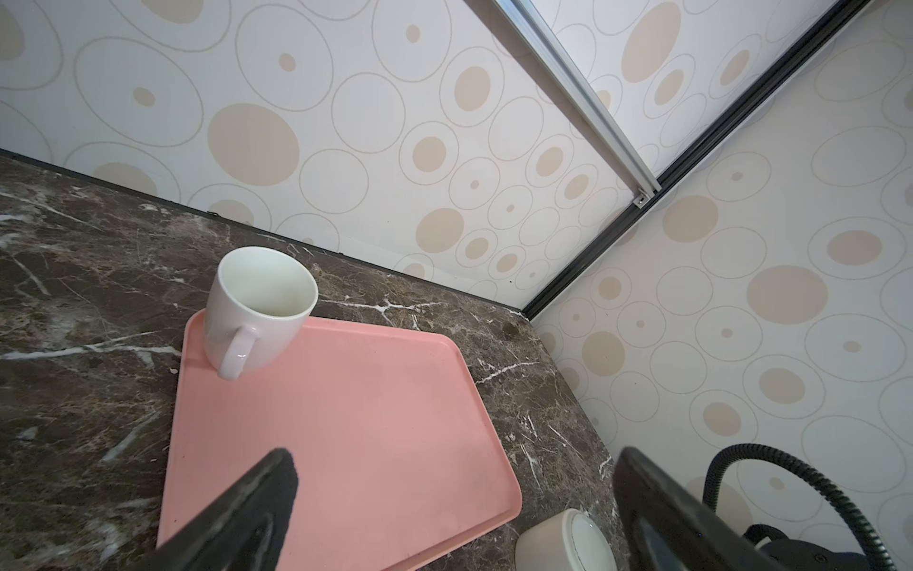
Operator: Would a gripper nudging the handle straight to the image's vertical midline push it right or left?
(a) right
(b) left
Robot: (a)
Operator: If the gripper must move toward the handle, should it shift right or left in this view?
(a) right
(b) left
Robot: (b)
